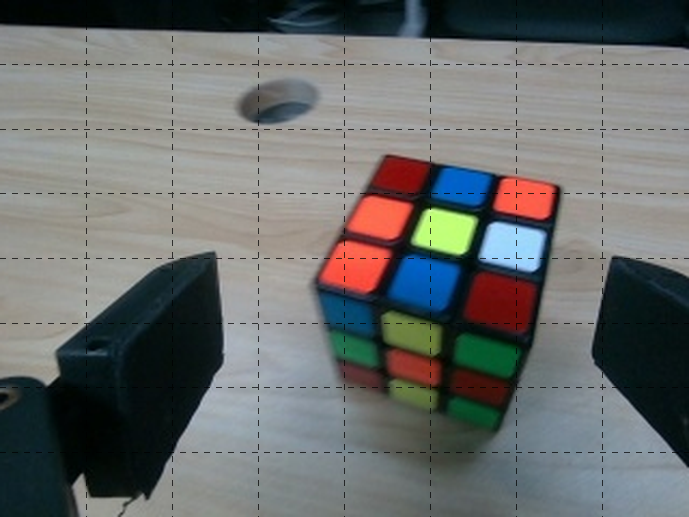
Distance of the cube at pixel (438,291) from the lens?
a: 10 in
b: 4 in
b
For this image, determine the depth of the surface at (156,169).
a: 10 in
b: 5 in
a
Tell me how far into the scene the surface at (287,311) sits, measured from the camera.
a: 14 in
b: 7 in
b
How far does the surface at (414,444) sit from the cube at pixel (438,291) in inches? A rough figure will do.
2 in
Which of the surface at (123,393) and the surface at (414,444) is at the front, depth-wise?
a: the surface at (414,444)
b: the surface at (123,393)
b
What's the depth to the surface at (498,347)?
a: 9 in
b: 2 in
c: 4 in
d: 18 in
c
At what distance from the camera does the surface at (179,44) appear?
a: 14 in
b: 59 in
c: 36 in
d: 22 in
a
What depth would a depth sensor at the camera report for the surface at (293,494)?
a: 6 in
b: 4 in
a
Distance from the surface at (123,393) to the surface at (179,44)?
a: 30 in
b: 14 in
b
